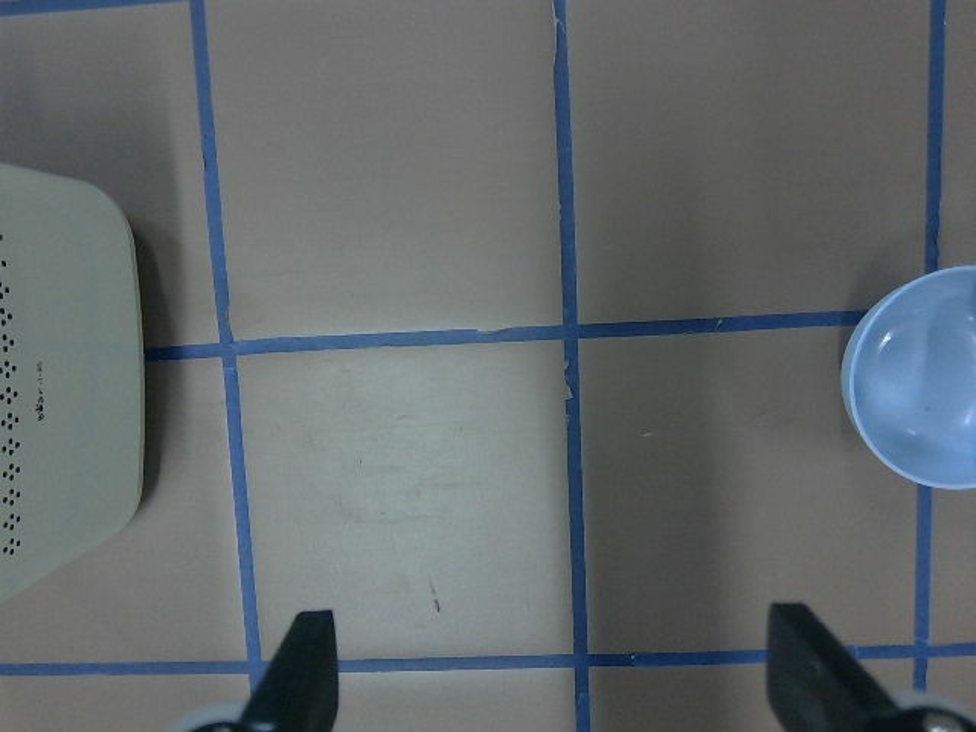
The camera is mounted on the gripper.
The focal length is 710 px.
* **forward reach from the gripper tips to the blue bowl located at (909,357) (cm):** 31.5
* **side offset from the gripper to the blue bowl (cm; count left as positive):** -26.2
* **EE vertical move in image to aim at the blue bowl:** up
